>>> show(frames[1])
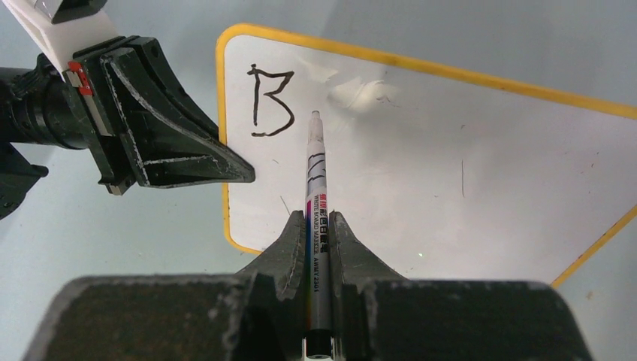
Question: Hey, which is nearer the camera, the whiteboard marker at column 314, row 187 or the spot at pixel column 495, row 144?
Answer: The whiteboard marker at column 314, row 187

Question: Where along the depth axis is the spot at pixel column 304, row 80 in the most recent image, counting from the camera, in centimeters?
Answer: About 20 centimetres

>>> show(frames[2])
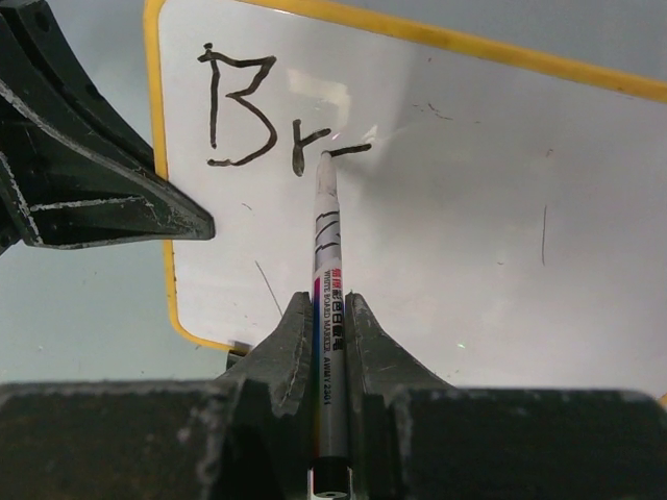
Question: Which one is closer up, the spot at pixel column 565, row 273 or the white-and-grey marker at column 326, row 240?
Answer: The white-and-grey marker at column 326, row 240

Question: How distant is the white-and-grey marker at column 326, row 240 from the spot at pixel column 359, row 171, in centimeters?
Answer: About 6 centimetres

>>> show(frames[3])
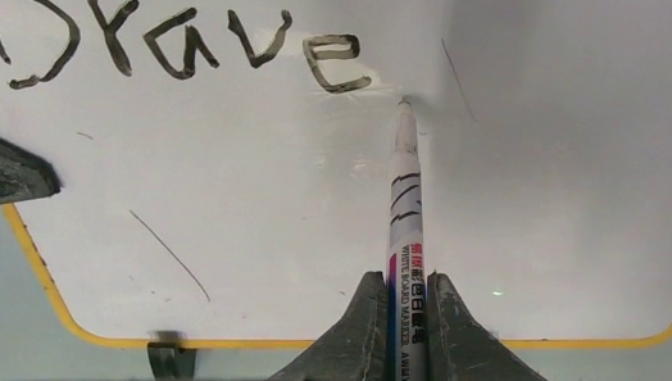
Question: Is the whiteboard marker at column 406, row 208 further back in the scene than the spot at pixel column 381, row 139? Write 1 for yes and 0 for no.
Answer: 0

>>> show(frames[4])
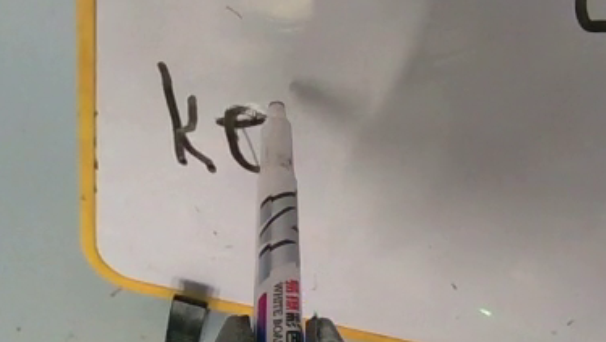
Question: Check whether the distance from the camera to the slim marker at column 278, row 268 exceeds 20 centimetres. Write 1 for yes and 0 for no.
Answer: 0

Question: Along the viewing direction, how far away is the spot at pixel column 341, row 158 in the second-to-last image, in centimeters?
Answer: About 21 centimetres

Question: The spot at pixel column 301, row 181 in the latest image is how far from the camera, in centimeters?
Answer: About 22 centimetres

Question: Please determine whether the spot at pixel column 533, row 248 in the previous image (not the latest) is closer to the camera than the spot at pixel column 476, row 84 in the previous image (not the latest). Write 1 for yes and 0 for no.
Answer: 0

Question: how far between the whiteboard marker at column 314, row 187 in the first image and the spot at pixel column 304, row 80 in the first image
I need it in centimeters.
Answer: About 9 centimetres

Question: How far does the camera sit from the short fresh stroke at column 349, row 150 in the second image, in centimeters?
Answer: About 18 centimetres

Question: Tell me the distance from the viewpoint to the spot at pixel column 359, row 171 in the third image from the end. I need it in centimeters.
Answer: About 19 centimetres

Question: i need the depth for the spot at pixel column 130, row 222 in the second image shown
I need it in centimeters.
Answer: About 22 centimetres

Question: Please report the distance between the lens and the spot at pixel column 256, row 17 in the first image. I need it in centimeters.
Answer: About 38 centimetres

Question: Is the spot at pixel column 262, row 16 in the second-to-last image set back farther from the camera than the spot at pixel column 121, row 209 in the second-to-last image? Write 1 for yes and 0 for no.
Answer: 0

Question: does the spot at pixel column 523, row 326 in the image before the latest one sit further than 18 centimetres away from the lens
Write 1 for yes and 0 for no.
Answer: 1

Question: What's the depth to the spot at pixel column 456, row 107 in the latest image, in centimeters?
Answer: About 20 centimetres

